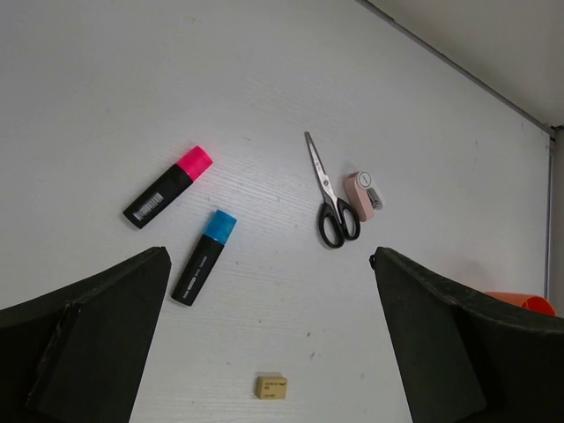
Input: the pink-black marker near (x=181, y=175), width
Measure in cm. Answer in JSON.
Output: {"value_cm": 2.4}
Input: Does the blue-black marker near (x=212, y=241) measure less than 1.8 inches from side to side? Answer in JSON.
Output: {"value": true}
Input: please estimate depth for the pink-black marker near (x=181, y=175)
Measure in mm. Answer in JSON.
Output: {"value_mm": 355}
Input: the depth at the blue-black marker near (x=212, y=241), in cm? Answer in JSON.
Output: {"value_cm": 36.5}
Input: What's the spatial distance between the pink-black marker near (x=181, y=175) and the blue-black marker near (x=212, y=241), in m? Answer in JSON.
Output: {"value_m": 0.076}
